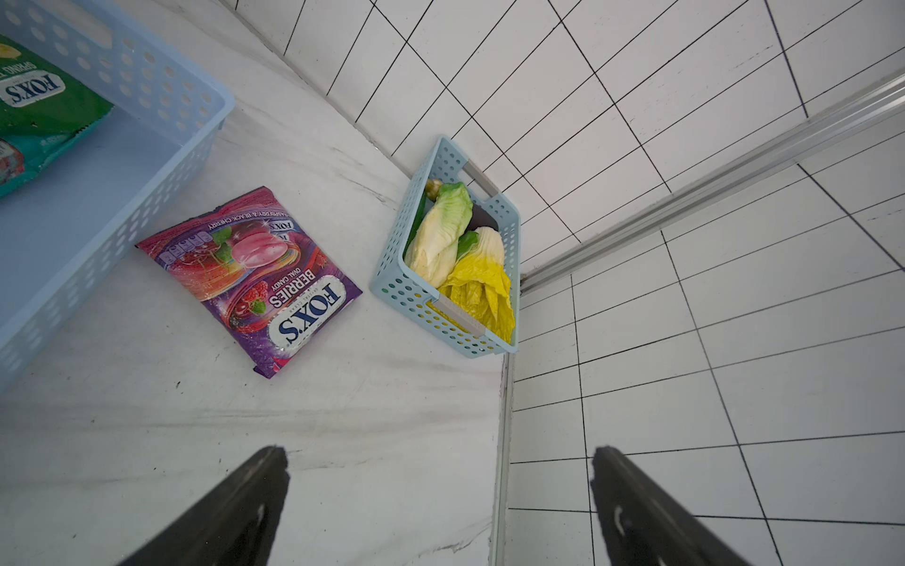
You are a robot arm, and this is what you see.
1. What left-right shift would put the TCP in line with the basket at pixel (397, 284), in inches? Format: JSON Positive means right.
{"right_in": -2.1}
2. Looking at this photo, what's the depth of the basket at pixel (397, 284), in inches? Format: JSON
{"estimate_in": 15.0}
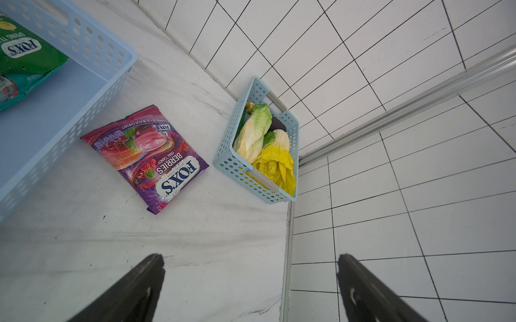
3. What left-right shift would put the TCP in line with the basket at pixel (228, 161), in inches? Format: JSON Count right as positive.
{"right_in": -1.9}
4. Looking at this photo, what's the depth of the basket at pixel (228, 161), in inches? Format: JSON
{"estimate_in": 14.9}
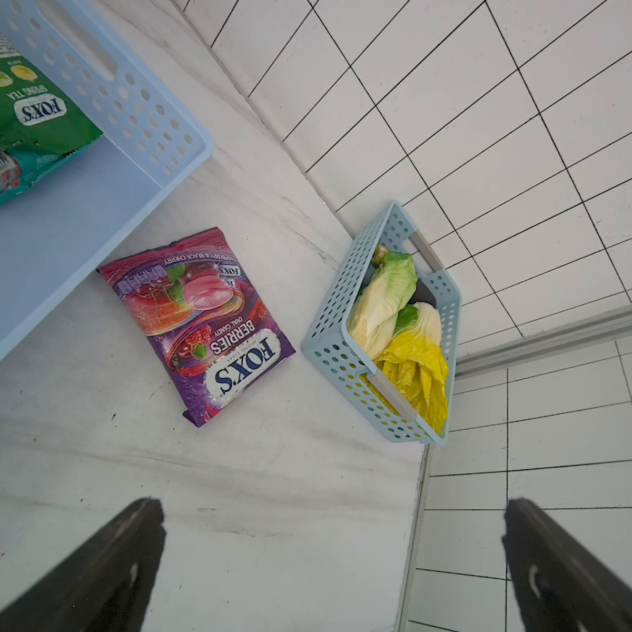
5. Looking at this photo, what's the depth of the smaller blue basket at pixel (332, 349), in inches? Format: JSON
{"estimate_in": 15.8}
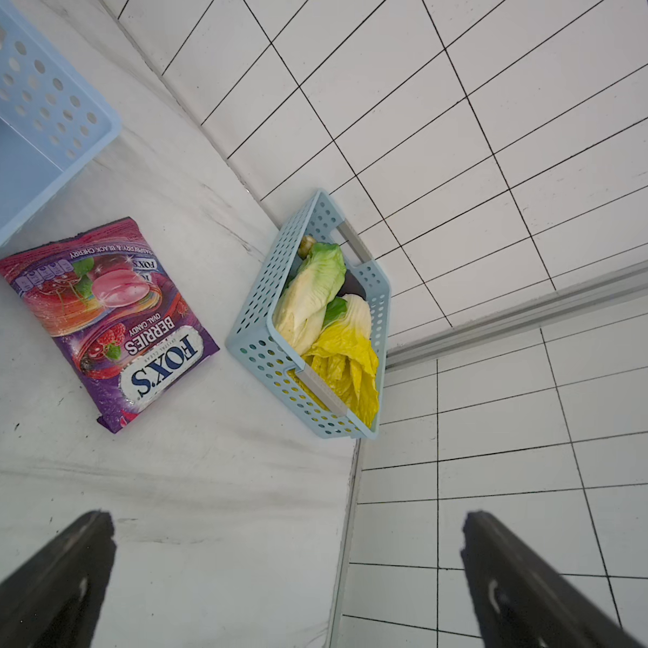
6. Looking at this photo, what's the depth of the basket at pixel (257, 345), in inches? Format: JSON
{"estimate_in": 15.5}
